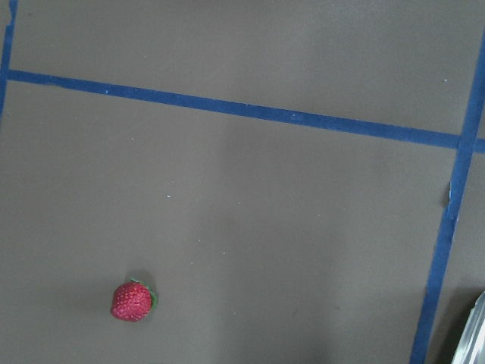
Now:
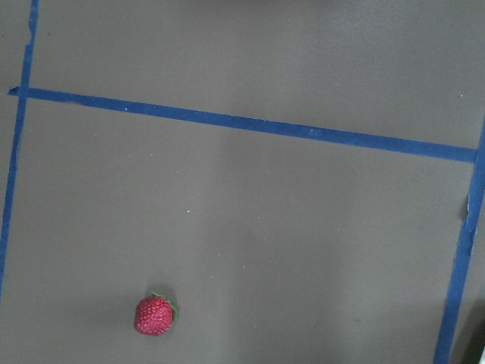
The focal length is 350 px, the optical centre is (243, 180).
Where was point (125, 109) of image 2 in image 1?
[106, 92]
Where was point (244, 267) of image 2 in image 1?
[224, 253]
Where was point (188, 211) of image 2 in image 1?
[168, 196]
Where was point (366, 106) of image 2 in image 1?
[349, 91]
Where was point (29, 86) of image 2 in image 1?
[10, 67]
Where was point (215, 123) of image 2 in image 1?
[197, 107]
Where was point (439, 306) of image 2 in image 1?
[419, 294]
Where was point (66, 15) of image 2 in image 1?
out of view
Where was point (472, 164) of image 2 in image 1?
[454, 151]
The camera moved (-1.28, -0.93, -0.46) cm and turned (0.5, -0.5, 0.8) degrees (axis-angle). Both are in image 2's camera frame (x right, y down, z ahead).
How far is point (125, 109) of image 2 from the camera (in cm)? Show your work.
Same point in image 1: (106, 92)
Lens distortion: small
With the camera's turn undone = (106, 92) rotated by (-0.5, 0.5, -0.8) degrees = (109, 97)
Parallax in x = 109 - 125 = -16 px
Pixels from centre = 109 - 243 = -134 px
Depth = (focal length · move right - pixels from centre · move ahead) / parallax = (350 · (-1.28) - (-134) · (-0.46)) / (-16) = (-448 - 61.64) / (-16) = -509.64 / (-16) = 31.9 cm
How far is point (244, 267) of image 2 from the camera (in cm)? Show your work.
Same point in image 1: (224, 253)
Lens distortion: small
With the camera's turn undone = (224, 253) rotated by (-0.5, 0.5, -0.8) degrees = (228, 256)
Parallax in x = 228 - 244 = -16 px
Pixels from centre = 228 - 243 = -15 px
Depth = (focal length · move right - pixels from centre · move ahead) / parallax = (350 · (-1.28) - (-15) · (-0.46)) / (-16) = (-448 - 6.9) / (-16) = -454.9 / (-16) = 28.4 cm
